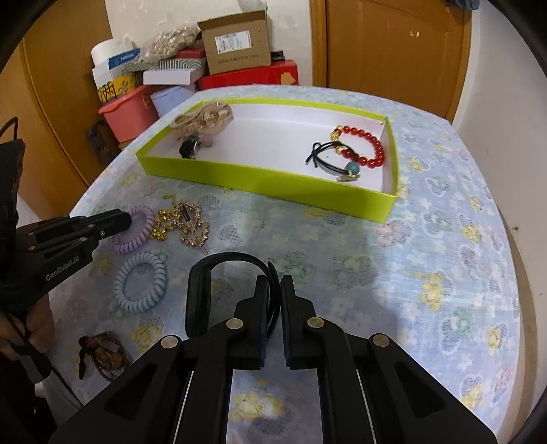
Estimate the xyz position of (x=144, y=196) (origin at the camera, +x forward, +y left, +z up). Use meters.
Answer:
(0.203, 0.145, 0.037)

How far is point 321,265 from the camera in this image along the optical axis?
0.141m

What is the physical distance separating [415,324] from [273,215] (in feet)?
0.452

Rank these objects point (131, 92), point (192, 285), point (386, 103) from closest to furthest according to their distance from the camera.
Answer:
point (192, 285)
point (386, 103)
point (131, 92)

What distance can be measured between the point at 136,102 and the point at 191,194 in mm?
764

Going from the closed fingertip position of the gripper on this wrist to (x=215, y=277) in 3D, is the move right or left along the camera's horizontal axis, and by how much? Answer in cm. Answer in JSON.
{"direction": "left", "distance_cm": 4.2}

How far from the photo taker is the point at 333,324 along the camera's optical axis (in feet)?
0.249

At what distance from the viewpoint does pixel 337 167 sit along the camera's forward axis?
0.582ft

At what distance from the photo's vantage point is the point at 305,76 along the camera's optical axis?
784 mm

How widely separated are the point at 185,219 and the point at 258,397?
5.71 inches

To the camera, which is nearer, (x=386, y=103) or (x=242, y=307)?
(x=242, y=307)

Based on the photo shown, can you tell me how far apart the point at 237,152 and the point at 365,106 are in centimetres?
24.9

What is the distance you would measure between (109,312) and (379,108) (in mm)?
465

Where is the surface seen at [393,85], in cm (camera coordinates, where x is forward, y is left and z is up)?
(72.9, -59.9, 71.3)

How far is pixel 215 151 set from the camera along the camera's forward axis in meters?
0.233

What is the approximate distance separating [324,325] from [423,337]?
0.300 ft

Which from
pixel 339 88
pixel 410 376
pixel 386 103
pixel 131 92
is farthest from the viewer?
pixel 339 88

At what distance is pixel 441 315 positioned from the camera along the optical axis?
0.345ft

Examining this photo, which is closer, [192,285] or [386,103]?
[192,285]

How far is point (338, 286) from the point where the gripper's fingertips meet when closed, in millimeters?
43

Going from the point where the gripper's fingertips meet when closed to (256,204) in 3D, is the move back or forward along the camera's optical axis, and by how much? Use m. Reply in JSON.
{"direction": "forward", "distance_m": 0.049}

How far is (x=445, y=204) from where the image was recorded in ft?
0.530

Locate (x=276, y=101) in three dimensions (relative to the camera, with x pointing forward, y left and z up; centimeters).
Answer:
(24.8, -0.5, 17.3)

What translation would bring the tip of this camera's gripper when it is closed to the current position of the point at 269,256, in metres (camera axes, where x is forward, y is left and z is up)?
(0.020, 0.003, 0.017)

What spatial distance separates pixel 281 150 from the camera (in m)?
0.219

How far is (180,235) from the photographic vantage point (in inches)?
6.55

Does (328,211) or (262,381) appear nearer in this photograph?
(262,381)
